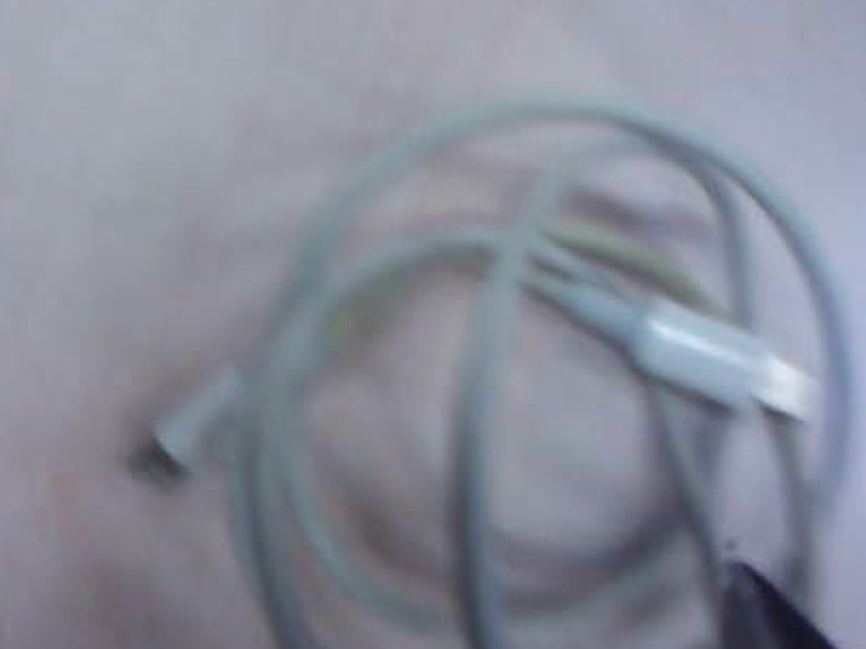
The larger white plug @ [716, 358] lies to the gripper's right.
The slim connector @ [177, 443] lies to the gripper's left.
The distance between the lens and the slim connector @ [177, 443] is five inches.
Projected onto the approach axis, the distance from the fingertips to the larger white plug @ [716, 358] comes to two inches.
